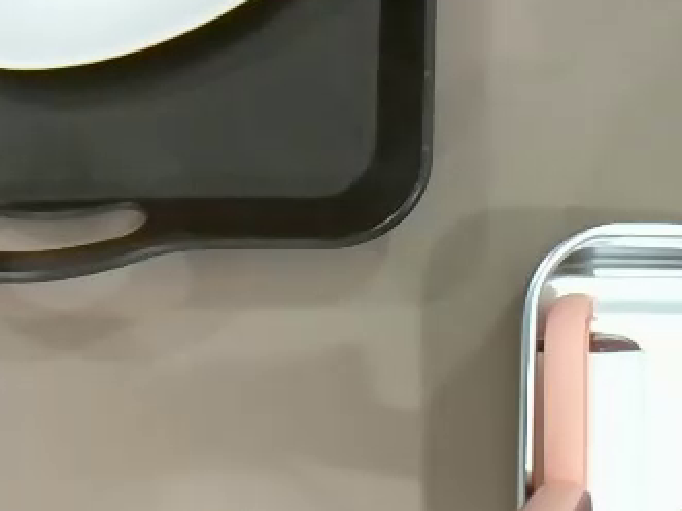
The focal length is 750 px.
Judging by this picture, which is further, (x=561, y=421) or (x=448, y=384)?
(x=448, y=384)

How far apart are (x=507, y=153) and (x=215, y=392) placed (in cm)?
14.2

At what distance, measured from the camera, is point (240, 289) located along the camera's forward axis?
277 millimetres

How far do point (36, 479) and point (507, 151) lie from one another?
8.88 inches

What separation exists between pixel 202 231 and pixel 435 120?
9.6 cm

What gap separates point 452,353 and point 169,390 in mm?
107

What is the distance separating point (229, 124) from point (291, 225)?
0.051 meters

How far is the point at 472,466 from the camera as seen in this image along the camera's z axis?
0.883ft

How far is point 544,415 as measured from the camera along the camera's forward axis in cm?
21.6

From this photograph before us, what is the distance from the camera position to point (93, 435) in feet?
0.906

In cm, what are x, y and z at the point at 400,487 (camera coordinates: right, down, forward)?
(2.1, 8.6, 27.0)

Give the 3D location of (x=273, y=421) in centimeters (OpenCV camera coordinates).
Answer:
(-2.6, 6.1, 27.3)

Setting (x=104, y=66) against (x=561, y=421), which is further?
(x=104, y=66)

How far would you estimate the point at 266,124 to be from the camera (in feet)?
0.910

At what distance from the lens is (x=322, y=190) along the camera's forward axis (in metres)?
0.274

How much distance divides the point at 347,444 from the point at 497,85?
14.7 cm

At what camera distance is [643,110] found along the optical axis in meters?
0.275

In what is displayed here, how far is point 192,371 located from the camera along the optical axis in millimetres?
276

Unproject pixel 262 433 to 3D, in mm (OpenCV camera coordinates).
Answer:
(-30, 66, 273)

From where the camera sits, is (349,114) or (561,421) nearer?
(561,421)

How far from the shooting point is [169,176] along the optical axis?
278 millimetres
